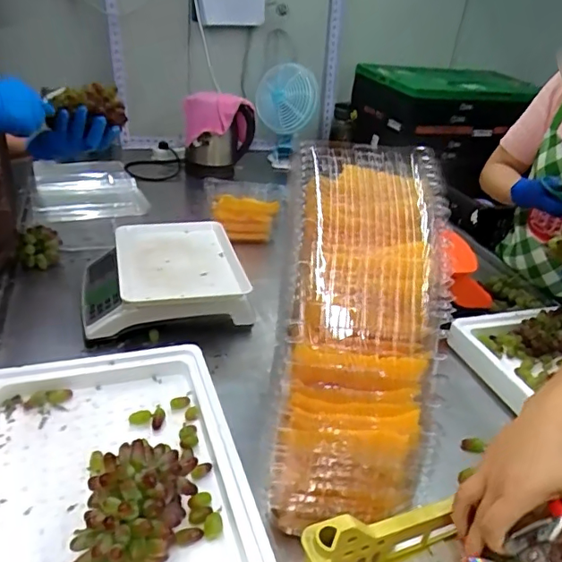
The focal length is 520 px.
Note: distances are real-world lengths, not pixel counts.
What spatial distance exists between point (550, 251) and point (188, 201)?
0.93m

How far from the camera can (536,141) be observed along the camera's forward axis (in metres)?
1.10

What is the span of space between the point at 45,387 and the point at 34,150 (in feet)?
1.67

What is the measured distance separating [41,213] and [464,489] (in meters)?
1.10

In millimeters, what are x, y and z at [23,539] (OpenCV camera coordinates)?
(-269, 270, 546)

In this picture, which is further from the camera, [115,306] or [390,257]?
[115,306]

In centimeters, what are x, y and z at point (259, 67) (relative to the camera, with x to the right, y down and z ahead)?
(-6.8, -66.2, 161.6)

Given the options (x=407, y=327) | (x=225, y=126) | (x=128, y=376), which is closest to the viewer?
(x=407, y=327)

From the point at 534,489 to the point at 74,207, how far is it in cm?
114.5

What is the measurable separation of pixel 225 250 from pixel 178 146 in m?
0.72

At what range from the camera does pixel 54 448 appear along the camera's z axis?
0.65 metres

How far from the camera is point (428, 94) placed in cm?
155.6

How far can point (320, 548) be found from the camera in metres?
0.44

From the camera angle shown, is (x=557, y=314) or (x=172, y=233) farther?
(x=172, y=233)

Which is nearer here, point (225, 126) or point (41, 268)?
point (41, 268)

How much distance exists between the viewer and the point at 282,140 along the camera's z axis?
1.67 meters

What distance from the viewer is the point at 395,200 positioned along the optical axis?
0.60 meters

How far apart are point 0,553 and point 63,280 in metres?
0.59

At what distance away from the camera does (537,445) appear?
441 millimetres

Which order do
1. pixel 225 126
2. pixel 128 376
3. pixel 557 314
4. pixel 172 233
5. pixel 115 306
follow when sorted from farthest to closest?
pixel 225 126
pixel 172 233
pixel 557 314
pixel 115 306
pixel 128 376

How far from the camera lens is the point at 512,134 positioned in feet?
3.71

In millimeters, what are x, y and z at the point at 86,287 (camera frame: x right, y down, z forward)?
(-344, 12, 922)

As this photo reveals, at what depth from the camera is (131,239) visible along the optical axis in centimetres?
98.7
